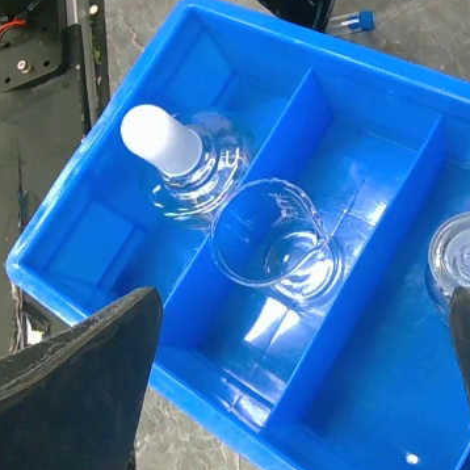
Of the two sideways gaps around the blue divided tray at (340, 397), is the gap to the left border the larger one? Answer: Yes.
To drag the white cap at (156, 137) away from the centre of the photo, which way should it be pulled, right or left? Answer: Left.
